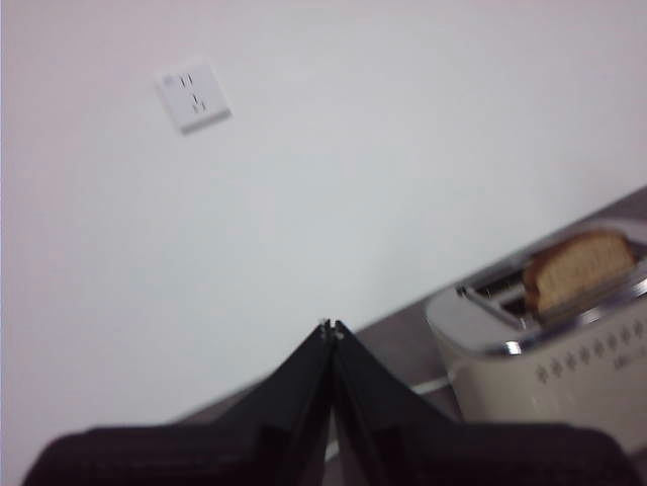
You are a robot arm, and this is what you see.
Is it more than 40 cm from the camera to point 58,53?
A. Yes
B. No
A. Yes
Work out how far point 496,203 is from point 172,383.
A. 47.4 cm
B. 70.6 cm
B. 70.6 cm
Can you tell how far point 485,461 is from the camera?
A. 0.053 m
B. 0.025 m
A. 0.053 m
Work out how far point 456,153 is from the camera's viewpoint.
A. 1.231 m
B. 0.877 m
B. 0.877 m
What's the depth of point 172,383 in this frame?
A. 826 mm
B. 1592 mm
A. 826 mm
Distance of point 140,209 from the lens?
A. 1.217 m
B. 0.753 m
B. 0.753 m
